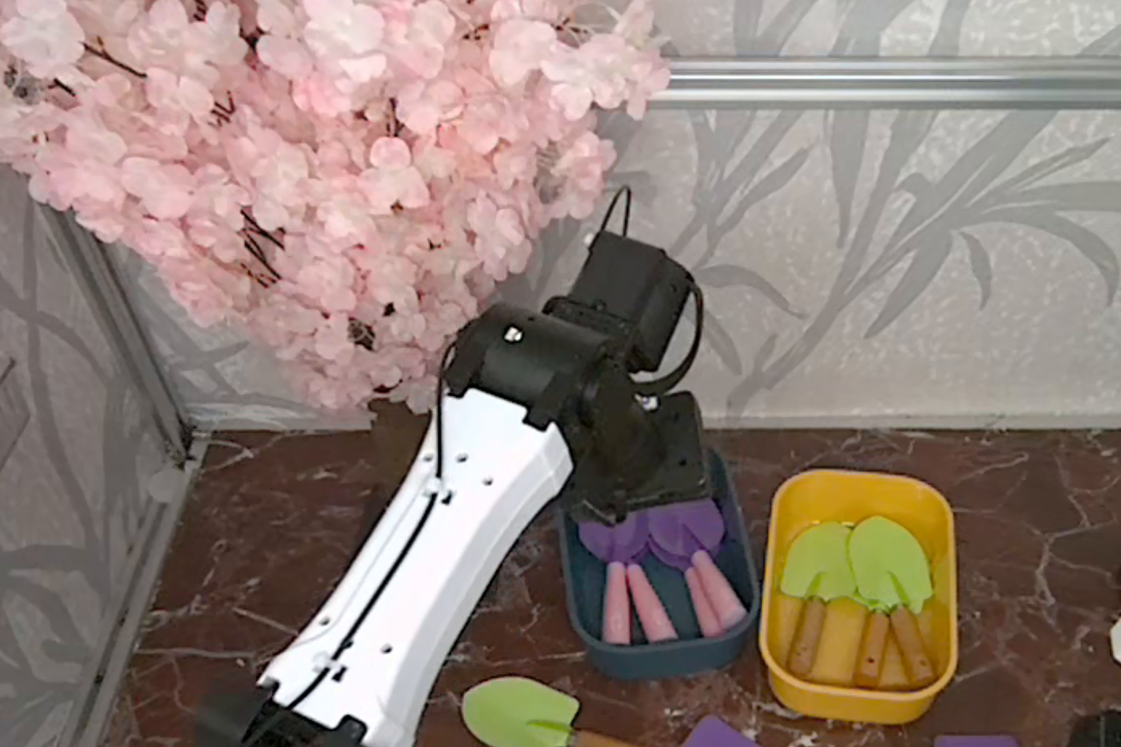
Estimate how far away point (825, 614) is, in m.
1.07
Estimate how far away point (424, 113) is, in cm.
70.5
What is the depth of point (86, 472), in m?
1.12
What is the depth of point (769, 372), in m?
1.23
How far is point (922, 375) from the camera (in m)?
1.24
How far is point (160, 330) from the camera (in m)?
1.18
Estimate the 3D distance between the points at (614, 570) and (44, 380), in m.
0.53
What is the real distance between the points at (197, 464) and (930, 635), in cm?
75.7
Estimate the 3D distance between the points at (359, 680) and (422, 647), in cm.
3.2
